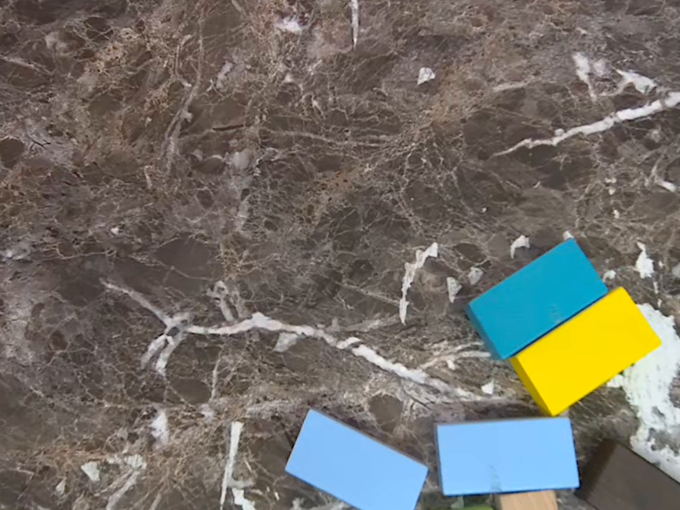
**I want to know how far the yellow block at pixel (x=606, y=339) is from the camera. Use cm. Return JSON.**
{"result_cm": 24.5}

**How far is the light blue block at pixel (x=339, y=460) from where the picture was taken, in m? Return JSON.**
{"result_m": 0.243}

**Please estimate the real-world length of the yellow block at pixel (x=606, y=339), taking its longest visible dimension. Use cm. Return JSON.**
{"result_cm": 6.3}

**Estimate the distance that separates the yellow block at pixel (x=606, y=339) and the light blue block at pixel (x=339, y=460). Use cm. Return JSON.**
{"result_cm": 13.5}

